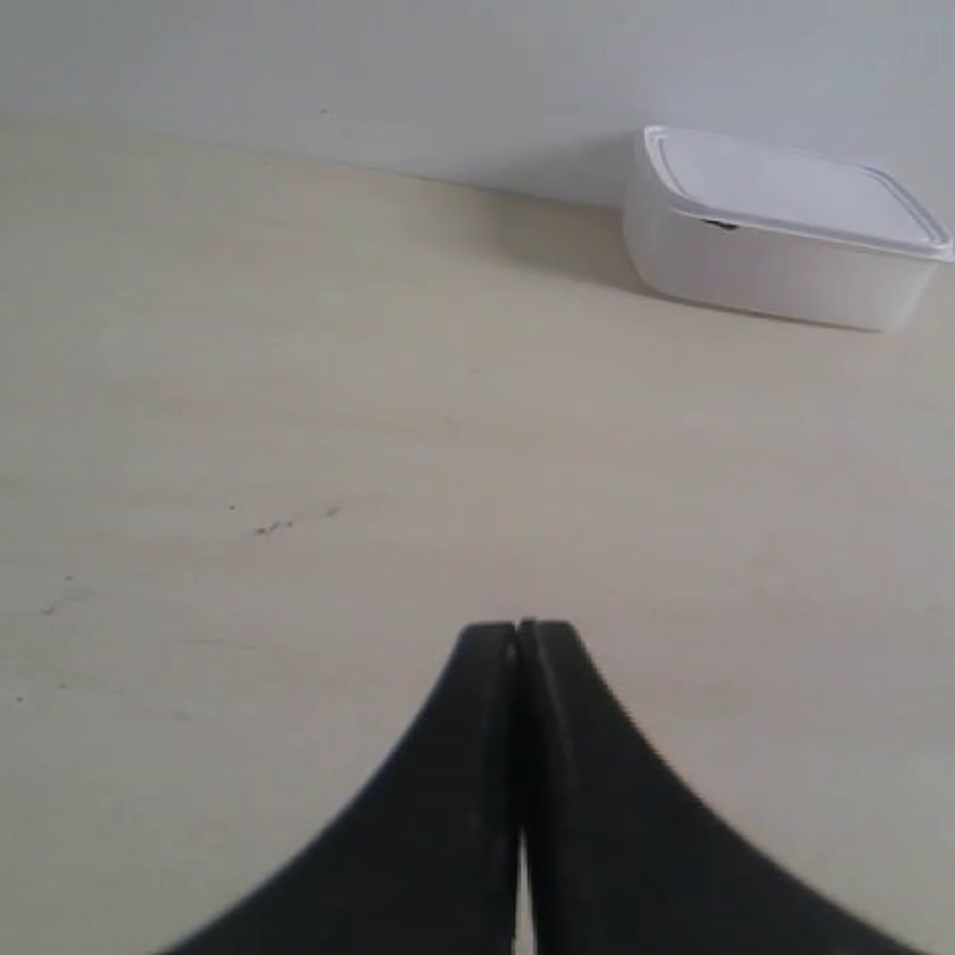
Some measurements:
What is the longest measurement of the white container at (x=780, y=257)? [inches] 7.6
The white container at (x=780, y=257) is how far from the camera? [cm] 56.8
